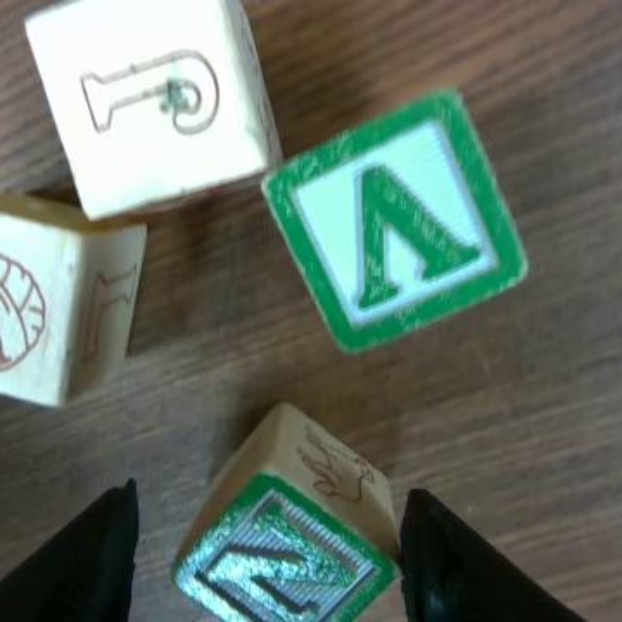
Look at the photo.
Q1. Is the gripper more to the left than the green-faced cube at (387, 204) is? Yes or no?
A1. Yes.

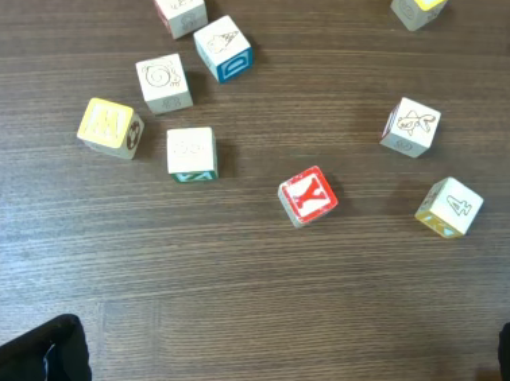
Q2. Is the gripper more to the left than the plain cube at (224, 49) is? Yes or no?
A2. No.

